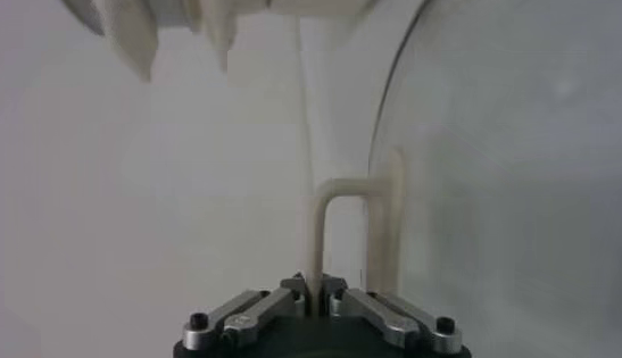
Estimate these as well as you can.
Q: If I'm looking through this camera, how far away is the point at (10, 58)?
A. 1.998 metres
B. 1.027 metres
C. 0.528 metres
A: C
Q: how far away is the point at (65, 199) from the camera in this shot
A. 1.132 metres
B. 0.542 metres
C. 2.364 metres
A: B
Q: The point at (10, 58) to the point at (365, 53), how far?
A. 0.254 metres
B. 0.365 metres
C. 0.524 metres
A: C
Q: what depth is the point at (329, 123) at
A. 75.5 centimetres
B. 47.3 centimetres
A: B
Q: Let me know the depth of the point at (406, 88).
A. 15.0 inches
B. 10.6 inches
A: B
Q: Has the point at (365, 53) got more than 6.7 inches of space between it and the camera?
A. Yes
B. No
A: A
